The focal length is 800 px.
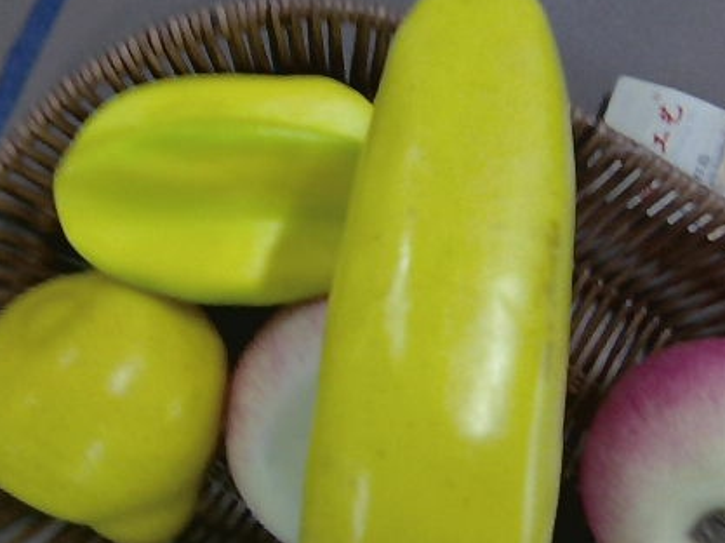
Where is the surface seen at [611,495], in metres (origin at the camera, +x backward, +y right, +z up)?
(-0.223, 0.067, -0.060)

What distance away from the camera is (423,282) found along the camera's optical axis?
4.93 inches

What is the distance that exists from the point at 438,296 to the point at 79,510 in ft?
0.48

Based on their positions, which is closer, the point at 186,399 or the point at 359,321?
the point at 359,321

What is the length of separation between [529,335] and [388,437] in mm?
27

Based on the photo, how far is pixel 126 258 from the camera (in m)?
0.22

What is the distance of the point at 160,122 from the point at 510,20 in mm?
107

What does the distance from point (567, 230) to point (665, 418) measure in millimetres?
103

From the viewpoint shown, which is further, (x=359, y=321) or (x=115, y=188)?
(x=115, y=188)

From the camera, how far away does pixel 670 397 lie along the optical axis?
220mm

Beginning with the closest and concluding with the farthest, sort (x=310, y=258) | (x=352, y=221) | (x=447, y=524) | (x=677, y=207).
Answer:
(x=447, y=524), (x=352, y=221), (x=310, y=258), (x=677, y=207)

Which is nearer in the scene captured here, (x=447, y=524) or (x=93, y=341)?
(x=447, y=524)

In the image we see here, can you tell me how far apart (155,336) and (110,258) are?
25mm

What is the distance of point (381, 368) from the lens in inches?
4.87

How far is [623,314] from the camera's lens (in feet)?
0.91

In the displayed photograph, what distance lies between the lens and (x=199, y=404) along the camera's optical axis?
22.3cm

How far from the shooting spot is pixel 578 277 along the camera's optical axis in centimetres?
27.9

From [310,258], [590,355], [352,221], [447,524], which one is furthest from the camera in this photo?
[590,355]

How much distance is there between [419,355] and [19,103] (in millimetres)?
226

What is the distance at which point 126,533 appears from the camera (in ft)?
0.77

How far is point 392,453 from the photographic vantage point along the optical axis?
0.12m

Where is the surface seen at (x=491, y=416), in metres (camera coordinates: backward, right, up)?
(-0.120, 0.019, -0.021)

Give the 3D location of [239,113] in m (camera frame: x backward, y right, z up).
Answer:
(-0.213, -0.033, 0.042)
